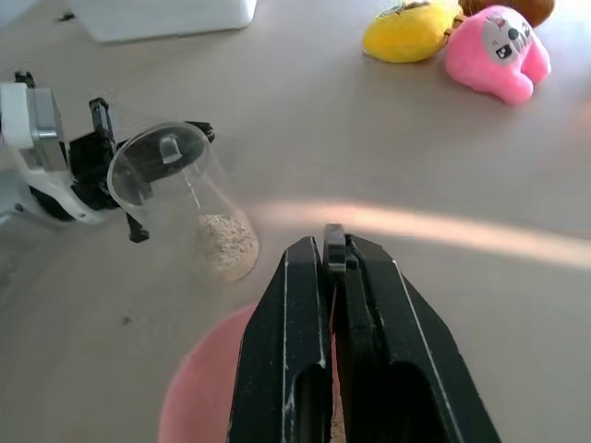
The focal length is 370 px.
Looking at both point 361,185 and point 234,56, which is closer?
point 361,185

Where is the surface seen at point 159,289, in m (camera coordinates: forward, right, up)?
(0.305, -0.110, -0.058)

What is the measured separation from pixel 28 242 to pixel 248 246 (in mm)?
219

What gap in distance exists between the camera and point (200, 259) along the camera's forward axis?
0.315 metres

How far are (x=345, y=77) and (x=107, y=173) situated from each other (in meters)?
0.284

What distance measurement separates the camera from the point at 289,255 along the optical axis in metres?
0.082

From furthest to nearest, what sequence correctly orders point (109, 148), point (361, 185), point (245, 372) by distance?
point (361, 185)
point (109, 148)
point (245, 372)

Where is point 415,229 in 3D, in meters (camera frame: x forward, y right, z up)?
(0.302, 0.103, -0.007)

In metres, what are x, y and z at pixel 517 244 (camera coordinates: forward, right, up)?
(0.282, 0.177, -0.018)

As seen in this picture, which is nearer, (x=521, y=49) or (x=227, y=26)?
(x=521, y=49)

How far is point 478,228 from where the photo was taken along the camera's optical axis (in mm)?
294

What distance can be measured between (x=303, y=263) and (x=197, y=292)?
24.1 centimetres

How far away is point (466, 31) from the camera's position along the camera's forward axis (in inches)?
13.58

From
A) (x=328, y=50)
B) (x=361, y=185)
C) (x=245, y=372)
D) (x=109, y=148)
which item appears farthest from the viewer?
(x=328, y=50)

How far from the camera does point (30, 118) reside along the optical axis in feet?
0.704

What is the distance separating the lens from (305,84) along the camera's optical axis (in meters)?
0.420

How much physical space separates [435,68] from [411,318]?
40.5 centimetres

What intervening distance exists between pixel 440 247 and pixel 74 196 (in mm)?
287

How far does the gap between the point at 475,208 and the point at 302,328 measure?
287 mm

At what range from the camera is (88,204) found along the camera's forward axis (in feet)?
0.946

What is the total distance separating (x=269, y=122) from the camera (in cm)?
39.4

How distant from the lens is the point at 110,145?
263 millimetres

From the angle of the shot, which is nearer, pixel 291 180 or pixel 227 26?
pixel 291 180
